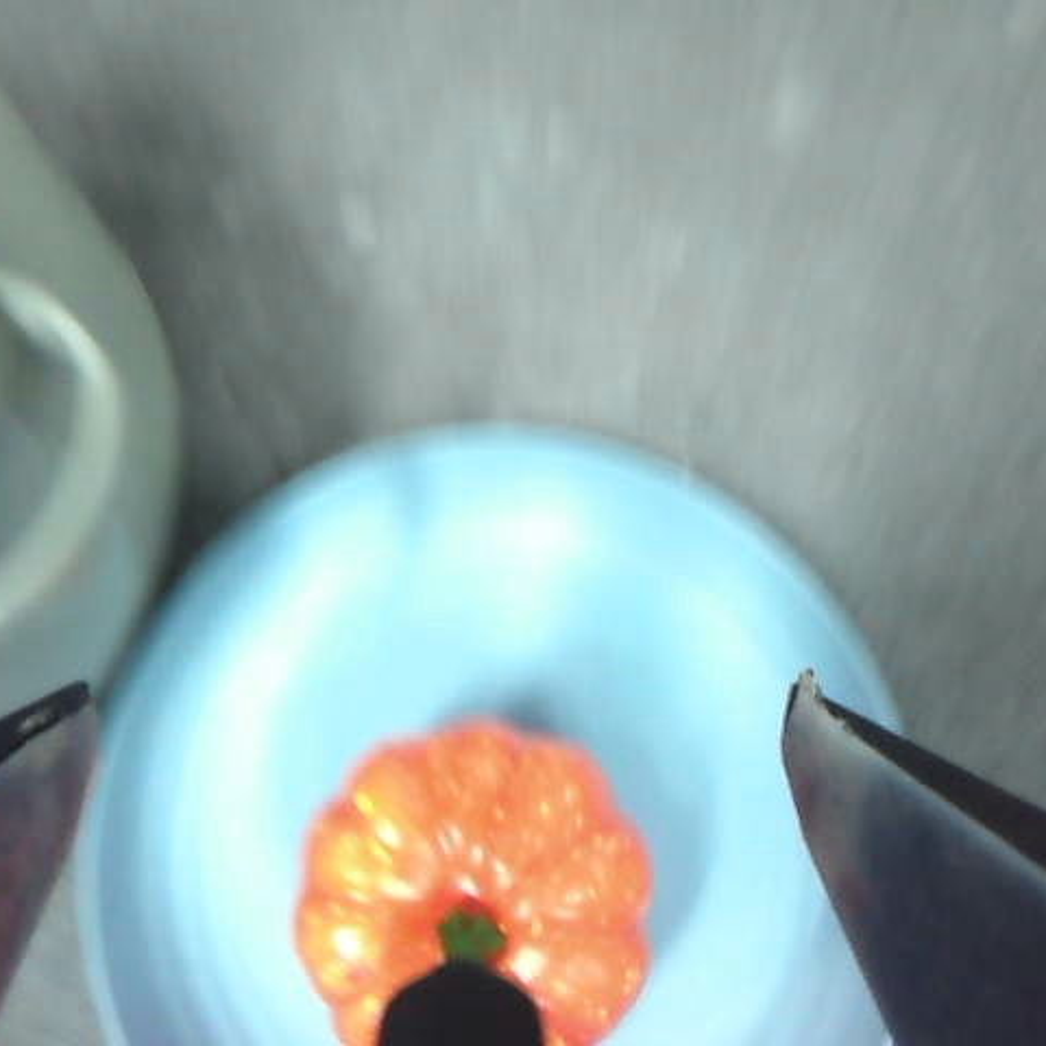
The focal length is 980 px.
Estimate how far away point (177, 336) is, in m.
0.322
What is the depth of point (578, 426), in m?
0.295
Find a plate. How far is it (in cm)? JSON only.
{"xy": [471, 567], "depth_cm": 28.1}
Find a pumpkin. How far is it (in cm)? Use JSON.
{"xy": [476, 874], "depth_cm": 19.9}
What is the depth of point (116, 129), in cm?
35.4
